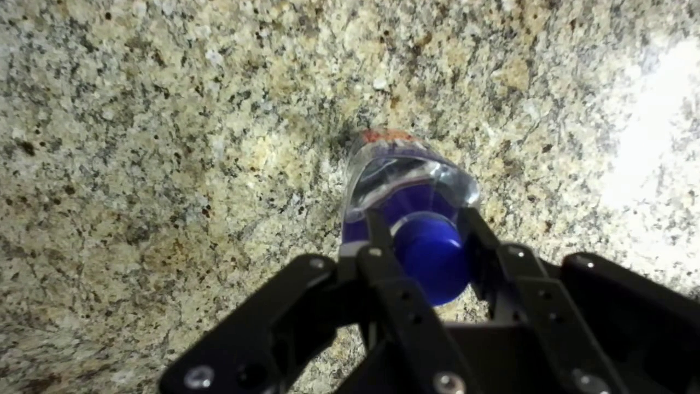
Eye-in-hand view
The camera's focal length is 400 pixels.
**is there a blue cap here
Answer yes or no.**
yes

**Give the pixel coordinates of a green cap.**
I can't answer that: there isn't a green cap in the photo.

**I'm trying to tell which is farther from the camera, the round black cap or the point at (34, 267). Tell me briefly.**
I can't spot any round black cap.

